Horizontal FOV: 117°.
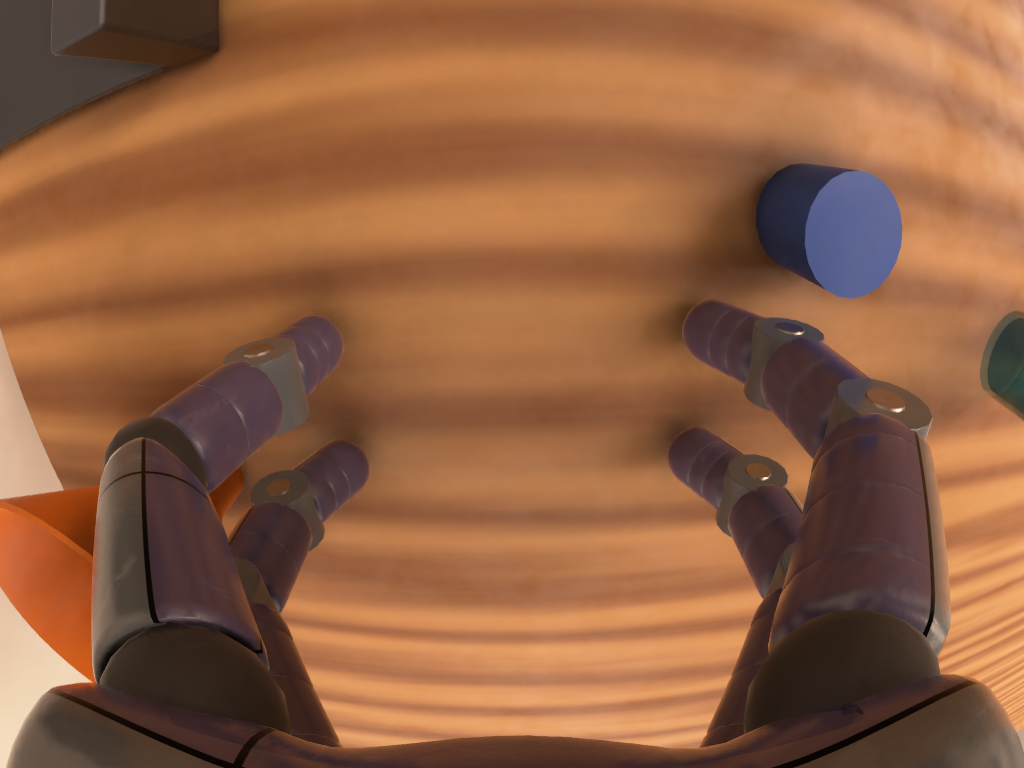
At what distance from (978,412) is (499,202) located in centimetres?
24.1

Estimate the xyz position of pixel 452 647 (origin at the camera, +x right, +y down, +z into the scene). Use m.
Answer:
(-0.030, 0.132, 0.227)

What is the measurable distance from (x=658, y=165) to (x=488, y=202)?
5.1 centimetres

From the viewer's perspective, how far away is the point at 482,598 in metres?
0.21

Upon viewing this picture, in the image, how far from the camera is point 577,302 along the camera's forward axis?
0.15 meters

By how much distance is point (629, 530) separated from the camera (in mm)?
192

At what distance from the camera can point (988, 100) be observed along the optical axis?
4.31 inches

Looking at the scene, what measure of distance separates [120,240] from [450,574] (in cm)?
18.7

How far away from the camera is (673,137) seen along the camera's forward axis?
0.421 feet

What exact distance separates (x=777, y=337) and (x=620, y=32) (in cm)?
9.4

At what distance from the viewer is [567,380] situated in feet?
0.53

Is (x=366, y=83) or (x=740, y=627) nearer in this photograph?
(x=366, y=83)

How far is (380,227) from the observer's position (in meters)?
0.14

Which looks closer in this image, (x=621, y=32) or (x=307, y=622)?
(x=621, y=32)

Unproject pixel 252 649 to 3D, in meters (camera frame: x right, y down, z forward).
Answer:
(-0.032, 0.032, 0.050)

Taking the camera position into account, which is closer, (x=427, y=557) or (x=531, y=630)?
(x=427, y=557)

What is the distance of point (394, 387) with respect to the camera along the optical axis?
16.4 centimetres

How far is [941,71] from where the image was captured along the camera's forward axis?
0.11m

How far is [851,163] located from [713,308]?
75 mm

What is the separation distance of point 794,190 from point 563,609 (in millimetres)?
191

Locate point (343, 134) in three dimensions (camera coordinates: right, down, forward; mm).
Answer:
(-49, -72, 128)
